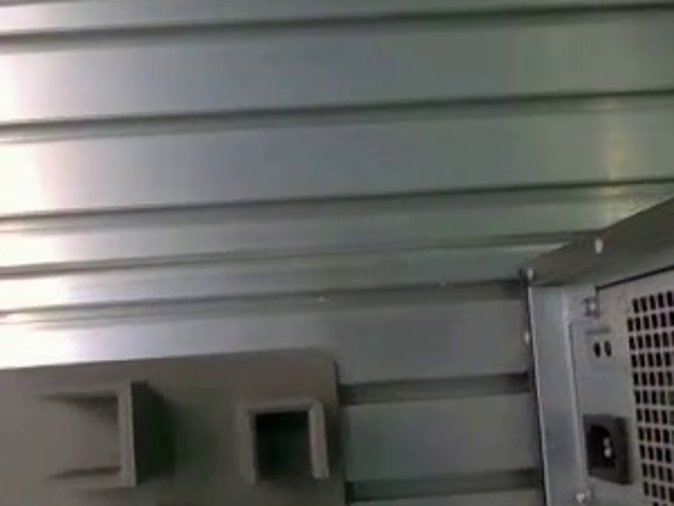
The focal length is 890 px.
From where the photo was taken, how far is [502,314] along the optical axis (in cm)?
37.8

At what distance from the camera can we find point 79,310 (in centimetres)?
36.1

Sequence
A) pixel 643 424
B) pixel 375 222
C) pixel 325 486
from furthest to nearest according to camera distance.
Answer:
1. pixel 375 222
2. pixel 325 486
3. pixel 643 424

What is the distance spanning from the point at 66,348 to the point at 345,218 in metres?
0.128

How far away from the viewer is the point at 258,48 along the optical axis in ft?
1.263

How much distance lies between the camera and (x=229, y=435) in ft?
1.154

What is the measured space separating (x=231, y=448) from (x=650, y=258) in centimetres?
17.3

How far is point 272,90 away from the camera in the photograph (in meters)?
0.382

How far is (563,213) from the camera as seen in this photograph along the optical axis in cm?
38.8

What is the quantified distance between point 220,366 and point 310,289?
0.049m

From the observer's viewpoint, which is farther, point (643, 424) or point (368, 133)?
point (368, 133)

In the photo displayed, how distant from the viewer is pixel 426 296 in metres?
0.376

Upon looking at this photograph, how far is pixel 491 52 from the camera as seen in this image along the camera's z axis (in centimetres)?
39.5

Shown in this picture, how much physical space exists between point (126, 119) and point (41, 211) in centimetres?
5.3

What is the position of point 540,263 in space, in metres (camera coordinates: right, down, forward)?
(0.079, 0.004, 0.354)

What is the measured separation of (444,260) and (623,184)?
0.085 meters

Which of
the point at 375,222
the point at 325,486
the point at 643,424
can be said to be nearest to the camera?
the point at 643,424

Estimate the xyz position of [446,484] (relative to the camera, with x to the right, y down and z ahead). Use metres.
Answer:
(0.045, 0.096, 0.367)

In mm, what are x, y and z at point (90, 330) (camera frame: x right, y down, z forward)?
(-102, 32, 360)

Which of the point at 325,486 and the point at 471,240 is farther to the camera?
the point at 471,240

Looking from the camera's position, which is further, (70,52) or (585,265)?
(70,52)

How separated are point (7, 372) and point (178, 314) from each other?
0.072 metres

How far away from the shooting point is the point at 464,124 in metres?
0.389
